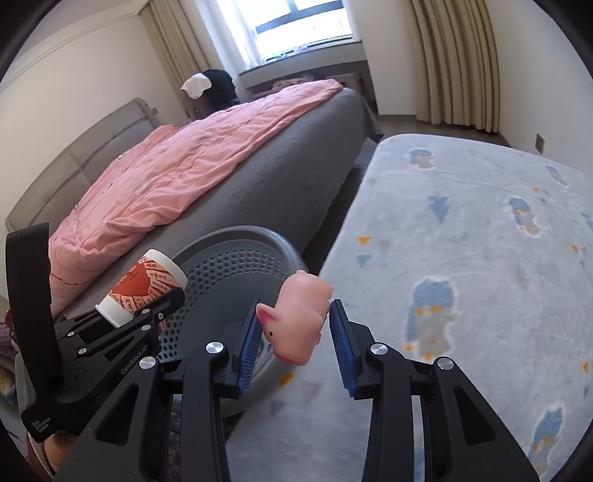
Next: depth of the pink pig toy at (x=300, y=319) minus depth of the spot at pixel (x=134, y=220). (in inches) -9.9 in
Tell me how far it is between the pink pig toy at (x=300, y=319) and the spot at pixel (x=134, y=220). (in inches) 16.1 in
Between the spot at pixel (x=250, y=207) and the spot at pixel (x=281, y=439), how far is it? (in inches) 16.0 in
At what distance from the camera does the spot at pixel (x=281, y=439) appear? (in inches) 5.5 in
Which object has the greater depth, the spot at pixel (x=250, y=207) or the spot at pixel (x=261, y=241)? the spot at pixel (x=250, y=207)
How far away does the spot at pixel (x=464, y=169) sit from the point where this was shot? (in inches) 11.7 in
